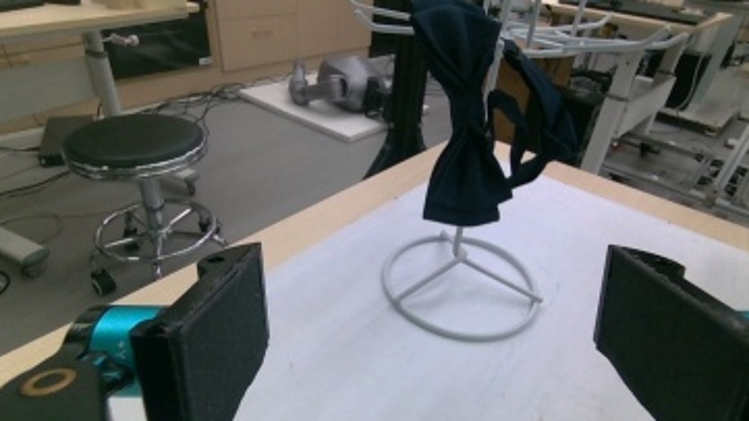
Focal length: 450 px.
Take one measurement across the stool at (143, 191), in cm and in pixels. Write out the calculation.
Real size ≈ 40.7 cm
Endpoints: (127, 115), (161, 269)
Apparent size = √((161 - 127)² + (269 - 115)²) = 158 px
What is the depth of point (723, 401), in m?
0.07
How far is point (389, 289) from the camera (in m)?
0.38
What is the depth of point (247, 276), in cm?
8.8
